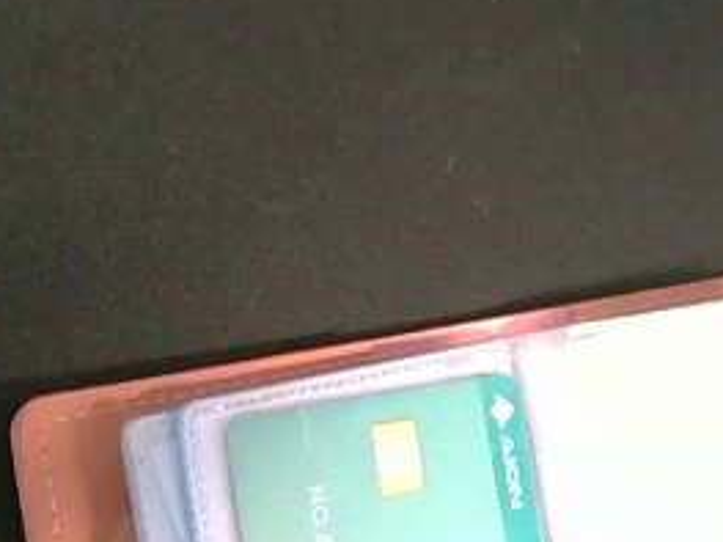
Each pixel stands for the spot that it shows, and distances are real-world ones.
A straight line from the point at (463,59) to the point at (193,251) would be 65 millimeters long.
The distance between the lens and the point at (633,262) is 209 millimeters.
From the viewpoint of this photo, the point at (463,59) is 197 millimeters away.
Comparing how far the point at (575,105) and the point at (507,540) are from the camera, the farther is the point at (575,105).
The camera is separated from the point at (361,370) by 164 millimeters.
